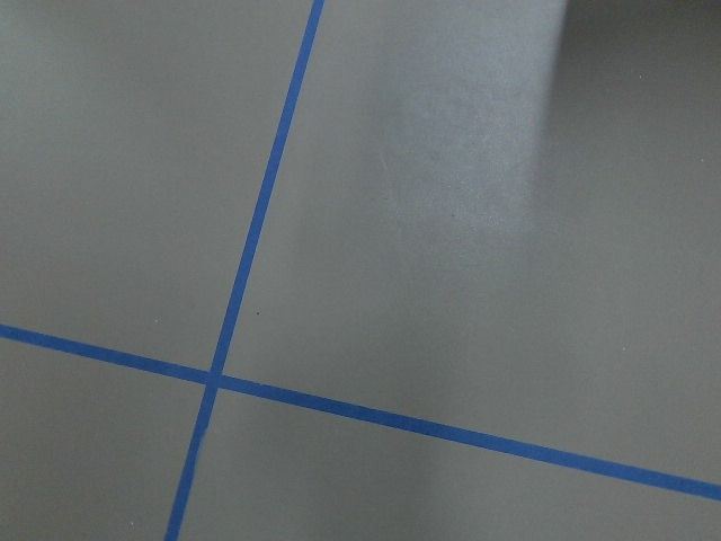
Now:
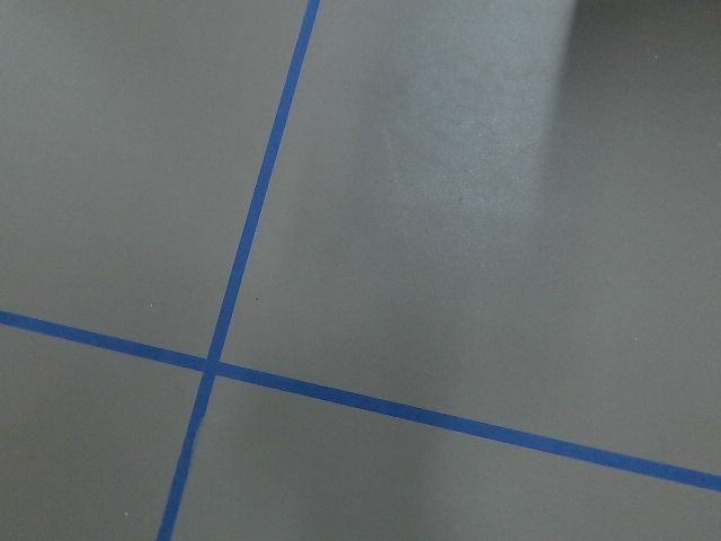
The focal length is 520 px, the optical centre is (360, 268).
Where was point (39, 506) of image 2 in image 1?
[47, 517]
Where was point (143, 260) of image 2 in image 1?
[148, 277]
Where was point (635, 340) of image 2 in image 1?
[624, 351]
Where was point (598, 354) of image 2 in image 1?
[588, 364]
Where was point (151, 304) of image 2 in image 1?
[155, 319]
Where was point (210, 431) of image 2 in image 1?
[212, 442]
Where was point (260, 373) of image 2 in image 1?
[261, 385]
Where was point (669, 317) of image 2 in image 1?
[657, 328]
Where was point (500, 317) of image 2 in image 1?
[493, 329]
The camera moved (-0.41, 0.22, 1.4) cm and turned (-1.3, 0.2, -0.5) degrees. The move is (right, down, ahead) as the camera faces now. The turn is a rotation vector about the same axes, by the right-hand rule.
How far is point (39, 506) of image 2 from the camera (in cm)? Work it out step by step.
Same point in image 1: (47, 517)
Lens distortion: small
Corrected for the turn = (47, 517) rotated by (1.3, -0.2, 0.5) degrees = (46, 500)
Shift in x = 46 − 39 = 7 px, too small to triangulate
Depth ≈ 38.0 cm
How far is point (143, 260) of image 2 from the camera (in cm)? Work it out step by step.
Same point in image 1: (148, 277)
Lens distortion: small
Corrected for the turn = (148, 277) rotated by (1.3, -0.2, 0.5) degrees = (146, 263)
Shift in x = 146 − 143 = 3 px, too small to triangulate
Depth ≈ 41.1 cm
